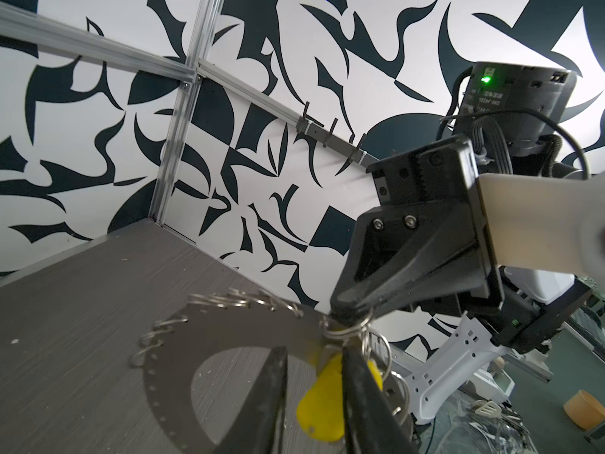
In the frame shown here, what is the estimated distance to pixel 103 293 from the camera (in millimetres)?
545

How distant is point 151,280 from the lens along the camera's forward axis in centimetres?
61.7

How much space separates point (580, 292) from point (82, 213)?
93.3cm

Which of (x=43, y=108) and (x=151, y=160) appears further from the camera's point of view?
(x=151, y=160)

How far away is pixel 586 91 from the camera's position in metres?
0.50

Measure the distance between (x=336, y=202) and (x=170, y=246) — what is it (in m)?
0.48

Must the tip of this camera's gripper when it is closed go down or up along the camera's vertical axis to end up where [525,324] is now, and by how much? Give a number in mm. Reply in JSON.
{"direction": "down", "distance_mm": 87}

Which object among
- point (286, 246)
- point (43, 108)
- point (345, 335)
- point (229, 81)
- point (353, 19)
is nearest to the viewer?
point (345, 335)

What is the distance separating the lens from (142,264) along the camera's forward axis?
64.3 centimetres

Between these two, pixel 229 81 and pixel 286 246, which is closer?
pixel 229 81

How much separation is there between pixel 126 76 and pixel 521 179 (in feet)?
2.23

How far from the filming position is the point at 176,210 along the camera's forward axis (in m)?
0.83

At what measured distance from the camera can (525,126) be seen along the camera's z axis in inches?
6.33

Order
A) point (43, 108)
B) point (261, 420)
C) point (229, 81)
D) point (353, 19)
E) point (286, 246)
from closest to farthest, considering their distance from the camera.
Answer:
point (261, 420) < point (43, 108) < point (353, 19) < point (229, 81) < point (286, 246)

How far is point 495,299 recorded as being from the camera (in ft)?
0.48

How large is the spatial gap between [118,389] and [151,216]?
0.51m

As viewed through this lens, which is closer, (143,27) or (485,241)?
(485,241)

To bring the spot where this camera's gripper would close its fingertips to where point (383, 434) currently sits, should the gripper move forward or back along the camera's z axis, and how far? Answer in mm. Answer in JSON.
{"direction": "back", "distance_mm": 37}

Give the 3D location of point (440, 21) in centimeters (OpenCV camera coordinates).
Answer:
(30.3, -42.0, 52.5)

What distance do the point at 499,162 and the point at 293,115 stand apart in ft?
1.78

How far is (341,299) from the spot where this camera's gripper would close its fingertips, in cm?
2.6

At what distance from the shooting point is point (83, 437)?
14.61 inches

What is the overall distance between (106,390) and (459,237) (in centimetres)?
54.0

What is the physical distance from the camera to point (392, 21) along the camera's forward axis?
1.789 ft

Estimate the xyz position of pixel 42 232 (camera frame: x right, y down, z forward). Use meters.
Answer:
(-0.526, 0.010, 0.536)

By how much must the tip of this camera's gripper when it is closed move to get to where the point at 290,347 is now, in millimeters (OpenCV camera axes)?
(-8, -1, 10)

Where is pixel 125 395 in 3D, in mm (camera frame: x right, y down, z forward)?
(-281, 250, 426)
